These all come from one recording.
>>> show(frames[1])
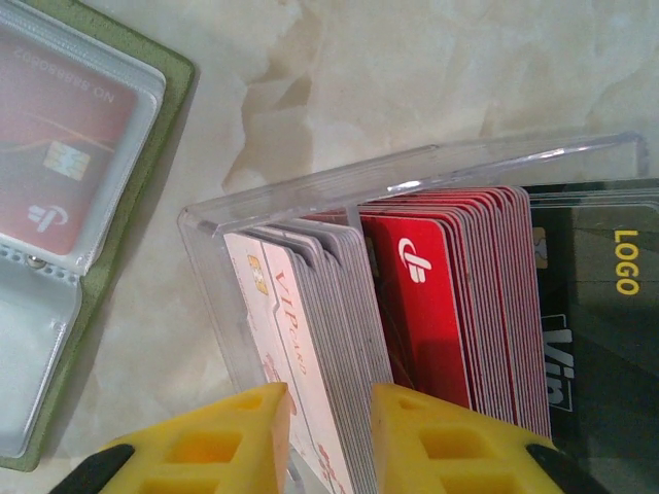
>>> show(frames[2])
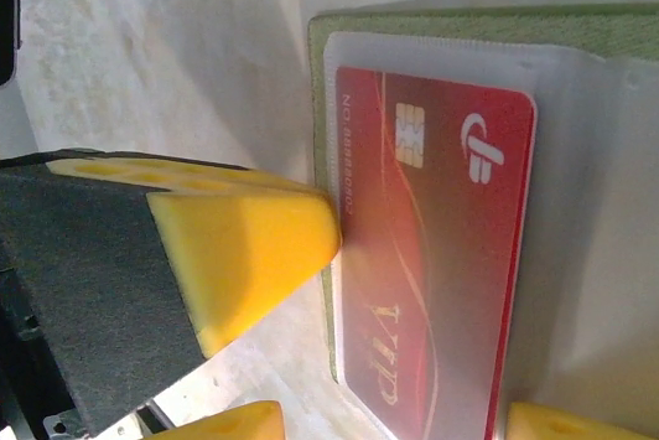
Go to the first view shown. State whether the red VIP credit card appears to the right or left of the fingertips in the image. left
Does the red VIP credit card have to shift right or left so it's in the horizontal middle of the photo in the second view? left
